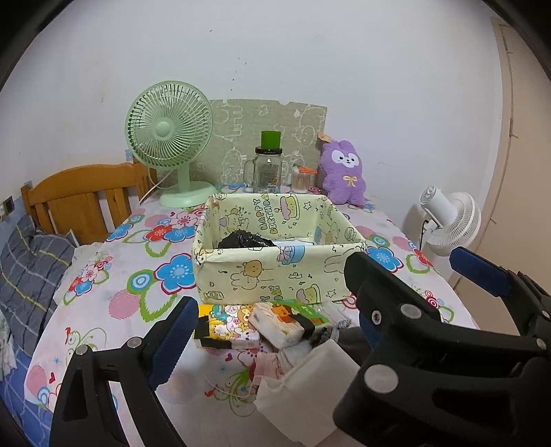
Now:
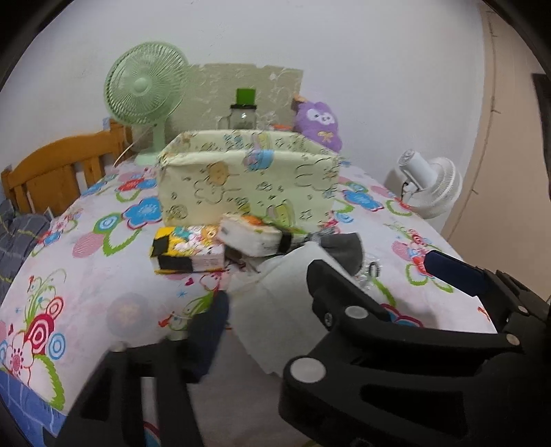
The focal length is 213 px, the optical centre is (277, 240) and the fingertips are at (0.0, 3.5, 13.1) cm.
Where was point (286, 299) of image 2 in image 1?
[309, 400]
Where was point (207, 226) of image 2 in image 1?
[242, 307]
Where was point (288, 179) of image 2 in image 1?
[317, 268]
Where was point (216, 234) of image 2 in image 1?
[250, 317]
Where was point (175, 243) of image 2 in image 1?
[214, 325]
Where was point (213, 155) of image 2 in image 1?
[248, 253]
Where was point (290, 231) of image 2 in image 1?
[313, 324]
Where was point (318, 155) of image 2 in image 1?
[346, 245]
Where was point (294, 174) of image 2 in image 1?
[324, 264]
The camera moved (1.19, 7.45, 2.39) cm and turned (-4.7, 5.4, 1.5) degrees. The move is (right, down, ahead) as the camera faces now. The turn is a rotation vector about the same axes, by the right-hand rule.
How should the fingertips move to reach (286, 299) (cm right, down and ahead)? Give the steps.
Match in image 1: (309, 400)
Lens distortion: too large to triangulate
Estimated depth: about 12.9 cm
Right of the camera = (x - centre x) * depth / focal length = (286 - 277) * 12.9 / 213 = 0.5 cm
Down from the camera = (y - centre y) * depth / focal length = (299 - 240) * 12.9 / 213 = 3.6 cm
From the fingertips = (right, down, depth) - fingertips = (0.5, 3.6, 12.9) - (0.0, 3.5, 13.1) = (0.5, 0.1, -0.2) cm
Would closing now pinch that exact spot? yes
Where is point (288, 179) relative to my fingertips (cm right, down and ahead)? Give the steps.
Match in image 1: (317, 268)
Lens distortion: small
With the camera's turn undone = (317, 268) rotated by (4.7, -5.4, -1.5) degrees = (297, 249)
Disparity in y = 249 - 179 = 70 px
Pixels from centre = 249 - 240 = 9 px
Depth = (focal length * move down - pixels from centre * move ahead) / disparity = (213 * 7.45 - 9 * 2.39) / 70 = (1586.85 - 21.51) / 70 = 1565.34 / 70 = 22.4 cm
Right of the camera: about 1.1 cm
Down from the camera: about -6.6 cm
From the fingertips = (right, down, depth) - fingertips = (1.1, -6.6, 22.4) - (0.0, 3.5, 13.1) = (1.1, -10.1, 9.3) cm
Would closing now pinch that exact spot? no
